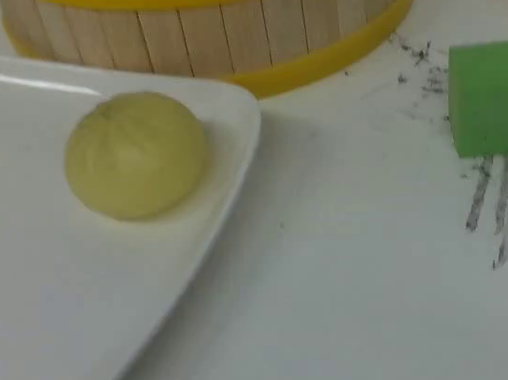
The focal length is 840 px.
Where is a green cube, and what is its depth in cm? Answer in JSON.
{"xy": [494, 70], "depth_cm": 33.5}
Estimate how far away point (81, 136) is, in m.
0.323
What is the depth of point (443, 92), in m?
0.387
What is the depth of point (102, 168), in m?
0.315
